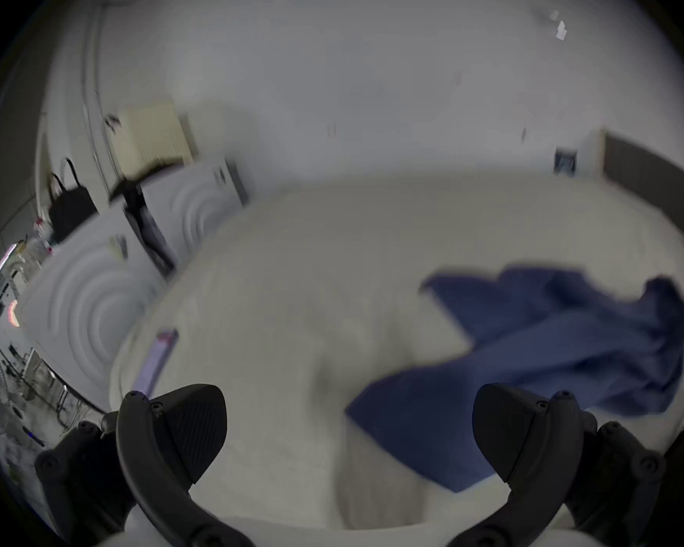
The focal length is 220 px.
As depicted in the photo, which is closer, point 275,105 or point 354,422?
point 354,422

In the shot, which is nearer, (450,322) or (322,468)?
(322,468)

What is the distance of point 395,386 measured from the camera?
16.9 cm

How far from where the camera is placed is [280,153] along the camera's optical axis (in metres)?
1.091

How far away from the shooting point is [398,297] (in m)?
0.231

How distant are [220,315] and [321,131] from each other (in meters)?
1.038

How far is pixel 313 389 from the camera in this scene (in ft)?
0.609

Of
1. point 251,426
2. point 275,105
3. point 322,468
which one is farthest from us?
point 275,105

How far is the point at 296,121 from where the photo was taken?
94.2cm

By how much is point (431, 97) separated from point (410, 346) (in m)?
1.079

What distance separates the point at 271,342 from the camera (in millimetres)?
234

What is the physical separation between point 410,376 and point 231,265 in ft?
1.139

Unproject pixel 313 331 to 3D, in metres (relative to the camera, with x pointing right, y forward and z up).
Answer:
(-0.031, 0.230, -0.062)

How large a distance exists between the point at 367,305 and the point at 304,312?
0.074m

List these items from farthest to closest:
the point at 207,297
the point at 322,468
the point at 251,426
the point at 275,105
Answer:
1. the point at 275,105
2. the point at 207,297
3. the point at 251,426
4. the point at 322,468

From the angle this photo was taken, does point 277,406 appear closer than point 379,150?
Yes

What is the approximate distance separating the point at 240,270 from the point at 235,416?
0.238 m

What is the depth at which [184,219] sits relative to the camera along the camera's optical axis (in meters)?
0.763

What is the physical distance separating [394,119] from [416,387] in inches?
43.13

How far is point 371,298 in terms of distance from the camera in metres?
0.239

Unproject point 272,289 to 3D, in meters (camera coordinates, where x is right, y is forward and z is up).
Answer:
(-0.097, 0.296, -0.022)

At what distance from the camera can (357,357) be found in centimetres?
19.6

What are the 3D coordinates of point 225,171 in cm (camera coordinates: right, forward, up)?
(-62.6, 100.0, 54.7)
